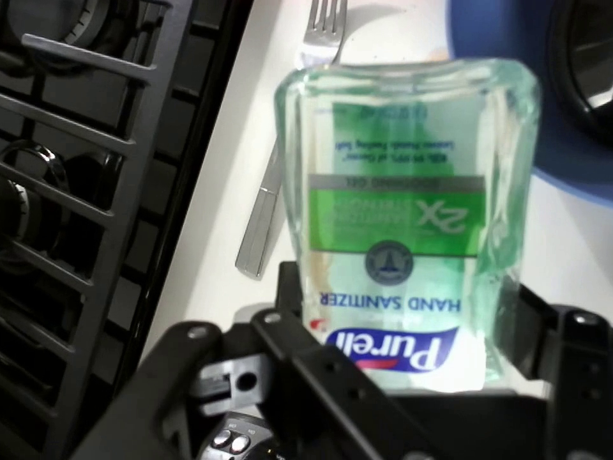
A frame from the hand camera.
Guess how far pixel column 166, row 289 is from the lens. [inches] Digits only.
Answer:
13.4
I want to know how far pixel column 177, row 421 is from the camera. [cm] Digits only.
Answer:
9.0
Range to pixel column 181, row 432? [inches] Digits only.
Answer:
3.7
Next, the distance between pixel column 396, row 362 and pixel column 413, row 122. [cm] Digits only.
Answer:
7.3
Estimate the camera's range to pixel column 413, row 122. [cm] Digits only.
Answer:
12.9
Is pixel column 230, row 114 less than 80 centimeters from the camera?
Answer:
Yes
